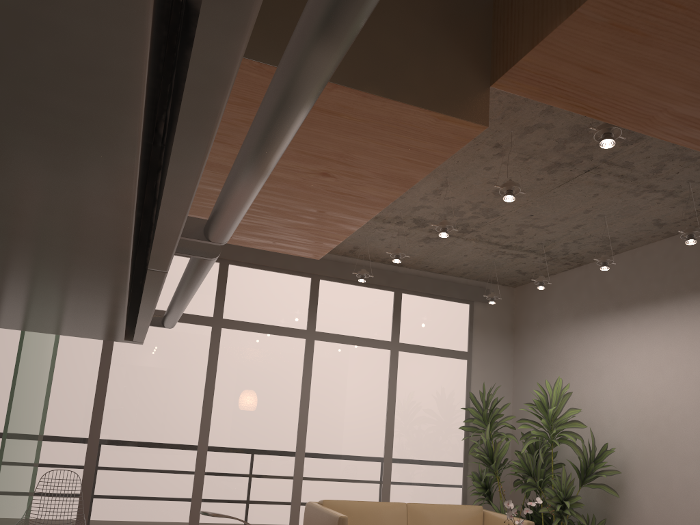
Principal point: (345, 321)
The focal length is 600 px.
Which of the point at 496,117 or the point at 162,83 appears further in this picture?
the point at 496,117

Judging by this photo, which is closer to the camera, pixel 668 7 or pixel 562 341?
pixel 668 7

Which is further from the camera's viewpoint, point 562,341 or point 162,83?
point 562,341

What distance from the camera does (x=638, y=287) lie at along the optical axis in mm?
5789

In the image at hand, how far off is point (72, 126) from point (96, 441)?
6.00 meters

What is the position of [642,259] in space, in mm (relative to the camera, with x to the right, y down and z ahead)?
(2853, -592, 5788)

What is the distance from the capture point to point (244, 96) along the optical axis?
7.46 ft

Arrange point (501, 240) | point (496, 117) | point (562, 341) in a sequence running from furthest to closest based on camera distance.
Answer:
point (562, 341) > point (501, 240) > point (496, 117)

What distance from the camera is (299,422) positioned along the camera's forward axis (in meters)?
6.43

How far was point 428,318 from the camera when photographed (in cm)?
717

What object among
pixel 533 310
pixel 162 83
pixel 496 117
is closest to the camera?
pixel 162 83

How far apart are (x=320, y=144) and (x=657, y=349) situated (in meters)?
4.24

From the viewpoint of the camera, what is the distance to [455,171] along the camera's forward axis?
14.8 ft

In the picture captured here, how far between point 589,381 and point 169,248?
638cm

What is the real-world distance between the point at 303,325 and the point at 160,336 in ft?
4.94

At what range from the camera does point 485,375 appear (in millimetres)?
7337

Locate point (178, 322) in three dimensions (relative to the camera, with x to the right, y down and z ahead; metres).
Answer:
(-1.71, 0.02, 6.15)

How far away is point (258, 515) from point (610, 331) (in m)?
4.01

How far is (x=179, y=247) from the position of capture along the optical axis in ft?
1.90

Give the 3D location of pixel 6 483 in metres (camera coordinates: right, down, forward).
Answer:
(-1.41, 0.68, 2.51)

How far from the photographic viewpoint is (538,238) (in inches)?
230

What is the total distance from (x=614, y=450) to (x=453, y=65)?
4.65 metres

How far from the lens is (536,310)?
7213 millimetres
